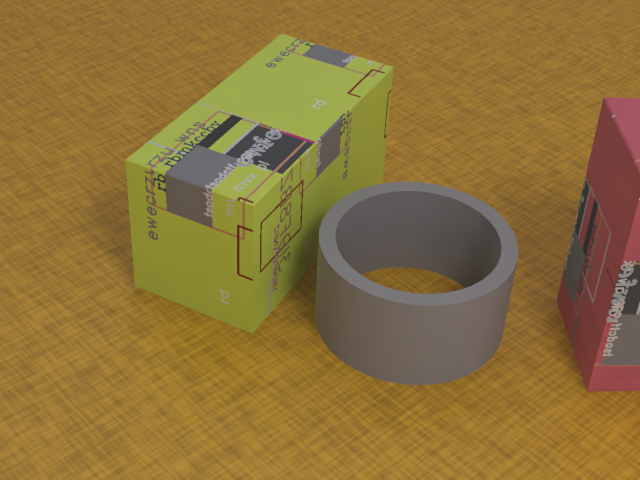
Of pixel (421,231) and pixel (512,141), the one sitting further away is pixel (512,141).
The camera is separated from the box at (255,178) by 498mm.
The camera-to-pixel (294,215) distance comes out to 528mm.
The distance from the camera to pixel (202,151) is 513mm.
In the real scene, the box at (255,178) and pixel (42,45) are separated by 302mm, point to point.
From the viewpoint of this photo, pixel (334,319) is 510mm away.
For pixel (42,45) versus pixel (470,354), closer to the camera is pixel (470,354).
